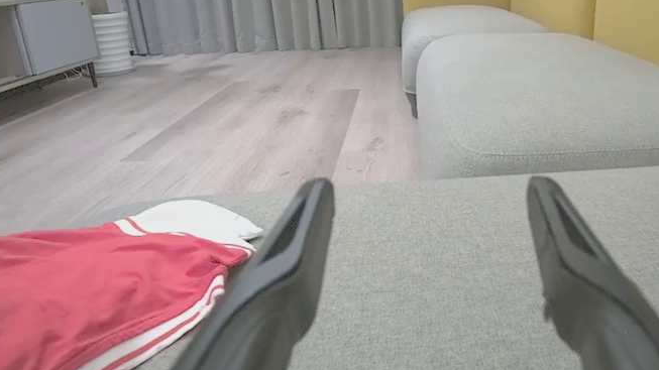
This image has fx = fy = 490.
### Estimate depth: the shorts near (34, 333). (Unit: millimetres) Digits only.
276

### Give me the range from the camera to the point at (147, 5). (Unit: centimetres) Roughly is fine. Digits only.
371

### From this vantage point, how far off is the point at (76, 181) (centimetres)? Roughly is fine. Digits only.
162

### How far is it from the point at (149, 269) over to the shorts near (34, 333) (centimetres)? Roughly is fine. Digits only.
8

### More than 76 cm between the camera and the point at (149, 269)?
No.

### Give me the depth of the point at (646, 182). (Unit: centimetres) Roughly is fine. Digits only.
41

